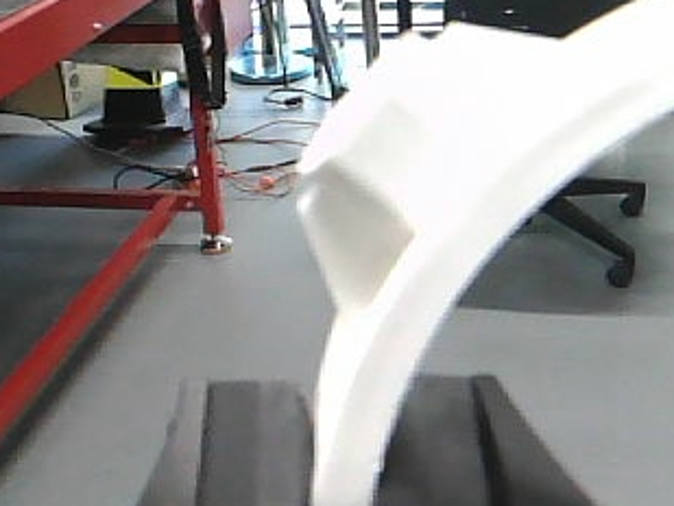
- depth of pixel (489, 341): 7.0 feet.
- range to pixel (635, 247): 7.9 feet.
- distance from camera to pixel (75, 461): 6.1 feet.
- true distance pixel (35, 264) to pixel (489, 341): 3.6 feet.
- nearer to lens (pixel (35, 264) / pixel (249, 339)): Pixel (249, 339).
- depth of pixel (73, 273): 8.1 feet.
